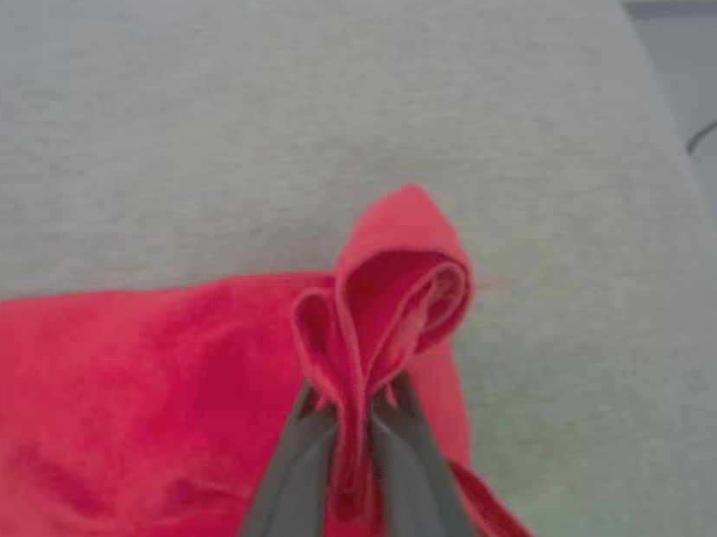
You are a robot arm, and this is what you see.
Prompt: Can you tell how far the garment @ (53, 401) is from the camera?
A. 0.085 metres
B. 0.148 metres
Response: B

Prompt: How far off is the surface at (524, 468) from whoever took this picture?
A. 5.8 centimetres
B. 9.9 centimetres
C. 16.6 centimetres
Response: C

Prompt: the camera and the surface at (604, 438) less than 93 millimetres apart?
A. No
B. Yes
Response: A

